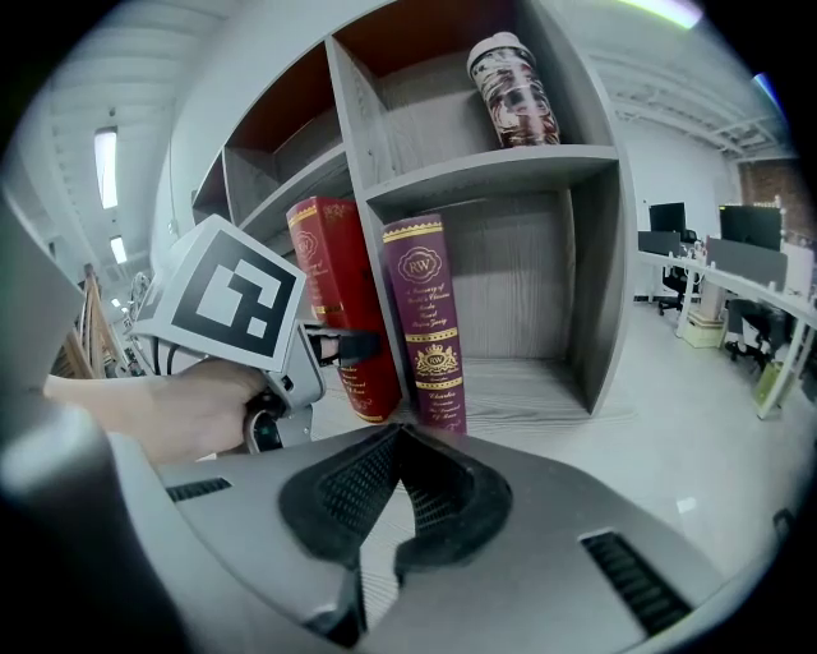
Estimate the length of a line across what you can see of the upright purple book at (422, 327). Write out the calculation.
True span ~ 4.2 cm
Endpoints: (403, 330), (457, 322)
Apparent span = sqrt((457 - 403)**2 + (330 - 322)**2) = 55 px
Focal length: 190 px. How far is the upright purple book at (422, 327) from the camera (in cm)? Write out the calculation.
Distance = focal length * true span / apparent span = 190 * 4.2 / 55 = 14.5 cm
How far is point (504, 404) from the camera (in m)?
0.228
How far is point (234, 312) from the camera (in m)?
0.073
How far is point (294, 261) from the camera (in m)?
0.434
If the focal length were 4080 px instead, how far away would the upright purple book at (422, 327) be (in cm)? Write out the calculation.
Distance = focal length * true span / apparent span = 4080 * 4.2 / 55 = 311.6 cm
